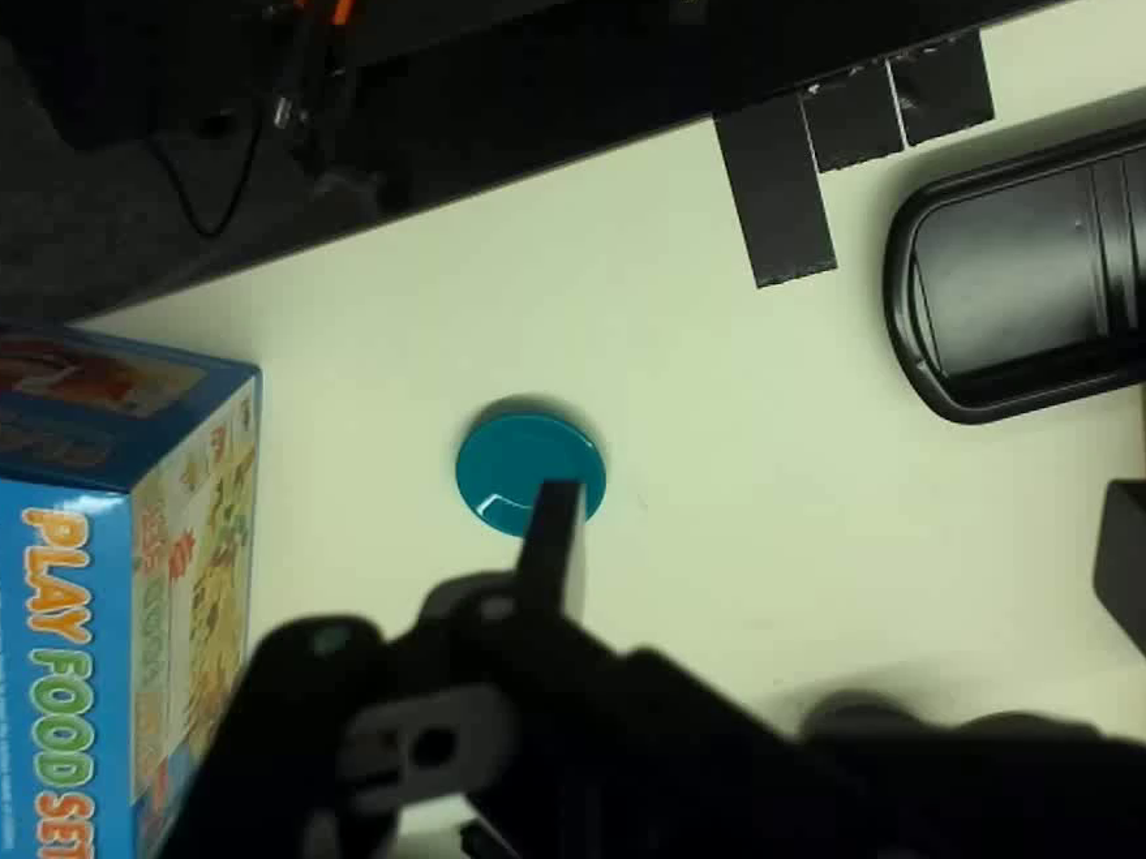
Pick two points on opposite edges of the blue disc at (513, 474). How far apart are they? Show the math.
Physical span ≈ 9.7 cm
Edges: (458, 489), (598, 452)
Span in pixels = √((598 − 458)² + (489 − 452)²) = 145 px
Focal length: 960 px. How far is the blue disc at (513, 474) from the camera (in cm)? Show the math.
Depth = focal length × physical span / span in pixels = 960 × 9.7 / 145 = 64.2 cm
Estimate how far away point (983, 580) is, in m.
0.658
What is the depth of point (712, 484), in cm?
63.7
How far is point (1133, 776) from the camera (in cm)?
9.0
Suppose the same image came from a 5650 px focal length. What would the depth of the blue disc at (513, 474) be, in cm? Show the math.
Depth = focal length × physical span / span in pixels = 5650 × 9.7 / 145 = 378.0 cm
